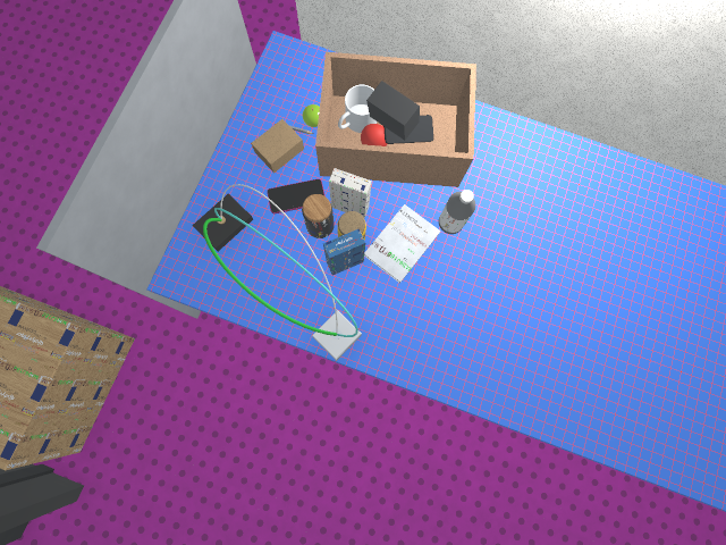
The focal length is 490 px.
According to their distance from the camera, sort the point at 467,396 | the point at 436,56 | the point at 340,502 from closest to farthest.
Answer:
the point at 467,396
the point at 436,56
the point at 340,502

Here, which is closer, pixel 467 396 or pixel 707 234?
pixel 467 396

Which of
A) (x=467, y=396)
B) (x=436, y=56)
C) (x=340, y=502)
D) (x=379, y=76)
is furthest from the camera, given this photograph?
(x=340, y=502)

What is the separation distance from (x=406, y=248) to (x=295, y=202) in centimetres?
32.0

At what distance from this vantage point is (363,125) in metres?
1.321

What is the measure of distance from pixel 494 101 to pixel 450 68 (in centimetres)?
48.3

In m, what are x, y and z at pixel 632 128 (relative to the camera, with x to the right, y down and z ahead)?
(0.849, -0.452, 1.536)

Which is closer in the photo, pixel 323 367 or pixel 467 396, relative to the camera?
pixel 467 396

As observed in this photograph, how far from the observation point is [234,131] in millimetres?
1355

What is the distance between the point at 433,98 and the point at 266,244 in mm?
617

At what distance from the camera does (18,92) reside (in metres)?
2.193

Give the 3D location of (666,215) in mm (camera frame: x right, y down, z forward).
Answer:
(827, -156, 1329)

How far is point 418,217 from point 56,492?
155.3 cm

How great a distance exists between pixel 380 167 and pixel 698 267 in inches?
34.87

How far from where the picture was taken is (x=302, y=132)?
4.436ft

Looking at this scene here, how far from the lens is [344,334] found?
1180 mm

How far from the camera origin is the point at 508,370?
48.15 inches

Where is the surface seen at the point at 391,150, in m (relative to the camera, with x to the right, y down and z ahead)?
(0.069, -0.292, 1.167)

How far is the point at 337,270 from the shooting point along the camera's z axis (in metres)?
1.241

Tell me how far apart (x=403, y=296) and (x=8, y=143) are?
77.85 inches

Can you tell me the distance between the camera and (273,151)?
128.4 centimetres

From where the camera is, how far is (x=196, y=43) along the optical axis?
125.9cm

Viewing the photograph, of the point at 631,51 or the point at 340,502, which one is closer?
the point at 631,51
